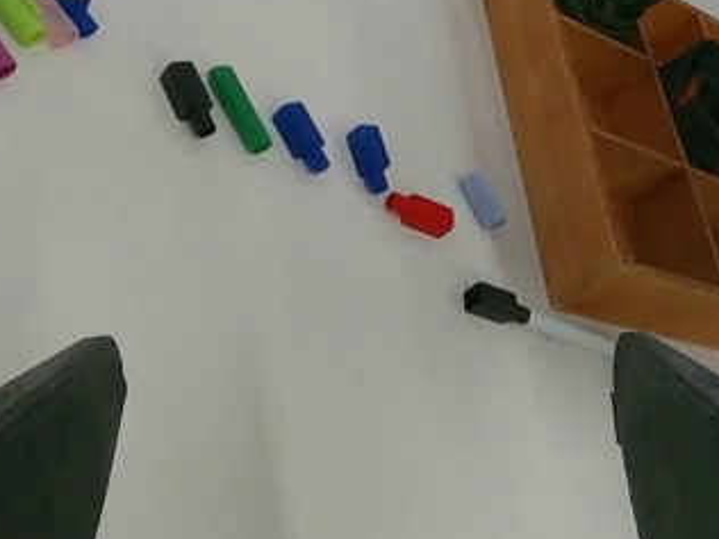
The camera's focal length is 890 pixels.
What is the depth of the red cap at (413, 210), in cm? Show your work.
True size: about 3.5 cm
Edges: (387, 199), (452, 226)
Size in the image = sqrt((452 - 387)^2 + (226 - 199)^2) = 70 px
Depth = focal length * true size / size in the image = 890 * 3.5 / 70 = 44.5 cm
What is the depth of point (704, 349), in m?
0.52
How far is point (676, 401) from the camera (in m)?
0.12
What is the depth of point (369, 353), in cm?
37.4
